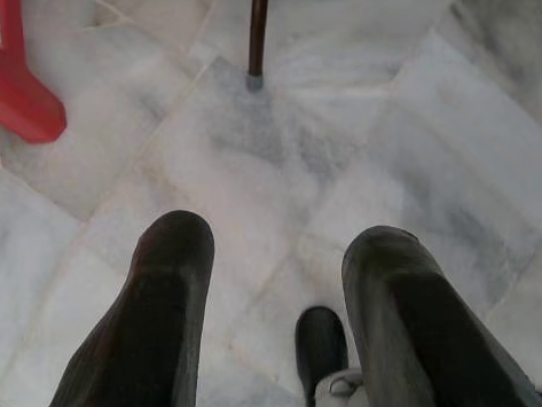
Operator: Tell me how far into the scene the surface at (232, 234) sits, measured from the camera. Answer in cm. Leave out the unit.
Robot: 67.2
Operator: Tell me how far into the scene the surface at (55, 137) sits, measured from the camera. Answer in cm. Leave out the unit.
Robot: 69.8
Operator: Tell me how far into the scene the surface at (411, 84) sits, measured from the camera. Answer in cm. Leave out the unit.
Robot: 71.5
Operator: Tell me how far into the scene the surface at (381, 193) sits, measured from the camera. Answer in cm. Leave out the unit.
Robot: 68.4
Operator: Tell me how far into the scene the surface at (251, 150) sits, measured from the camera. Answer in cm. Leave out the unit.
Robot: 69.5
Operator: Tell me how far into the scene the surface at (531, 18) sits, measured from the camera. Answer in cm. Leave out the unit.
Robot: 73.4
